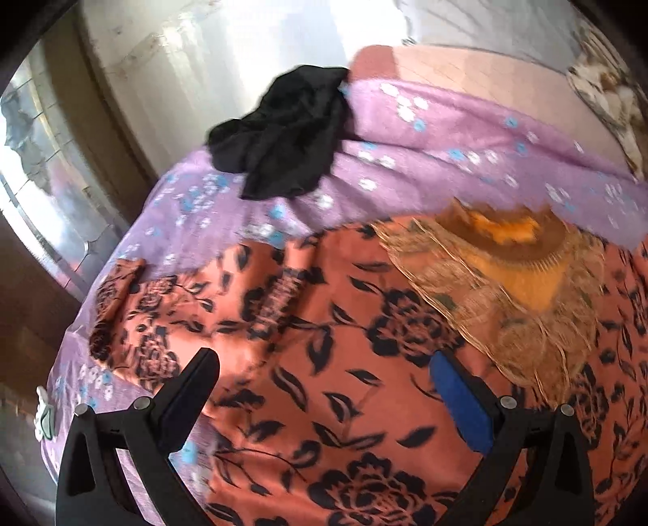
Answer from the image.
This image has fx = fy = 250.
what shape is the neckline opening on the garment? The neckline opening is rounded.
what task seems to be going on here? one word Folding
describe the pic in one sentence Two black gripper jaws reach toward an orange top with a dark floral print, spread on purple flowered fabric with a crumpled black cloth behind it.
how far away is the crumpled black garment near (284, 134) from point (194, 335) 32.5 centimeters.
